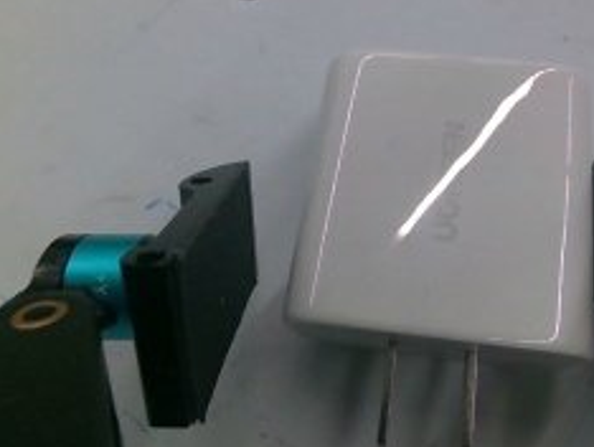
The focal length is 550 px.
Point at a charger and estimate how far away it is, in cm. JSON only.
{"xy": [442, 257], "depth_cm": 8.6}
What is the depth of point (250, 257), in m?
0.095
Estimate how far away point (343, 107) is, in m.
0.096
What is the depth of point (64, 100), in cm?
12.8
